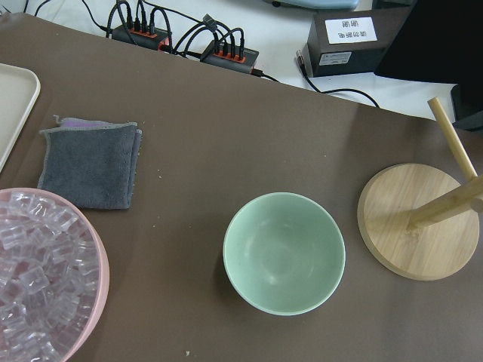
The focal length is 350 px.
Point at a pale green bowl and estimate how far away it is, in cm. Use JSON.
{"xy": [284, 252], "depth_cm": 42.8}
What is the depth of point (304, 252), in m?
0.423
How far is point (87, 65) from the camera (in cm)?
53.2
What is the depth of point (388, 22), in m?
0.592
